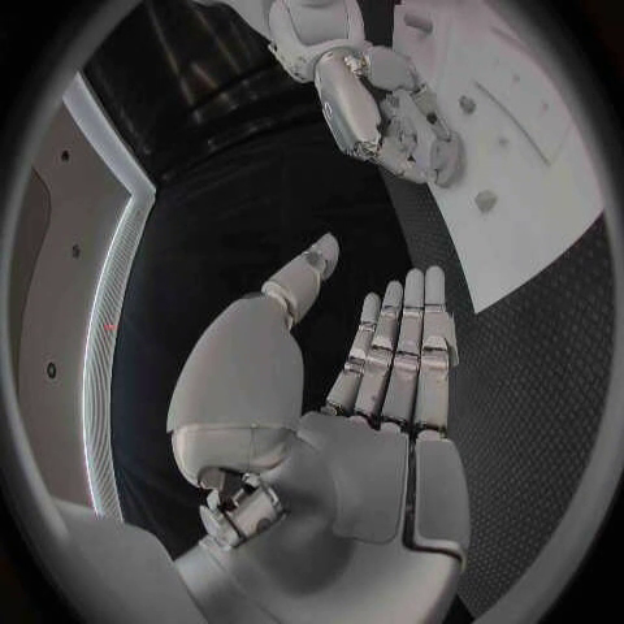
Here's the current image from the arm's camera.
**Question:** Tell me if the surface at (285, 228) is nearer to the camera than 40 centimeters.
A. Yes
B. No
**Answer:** B.

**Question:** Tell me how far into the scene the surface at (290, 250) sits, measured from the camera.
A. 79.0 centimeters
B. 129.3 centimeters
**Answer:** A.

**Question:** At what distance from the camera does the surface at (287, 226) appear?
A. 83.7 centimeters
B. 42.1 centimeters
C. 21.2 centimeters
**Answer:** A.

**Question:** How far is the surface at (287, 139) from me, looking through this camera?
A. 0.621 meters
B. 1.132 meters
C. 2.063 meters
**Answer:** B.

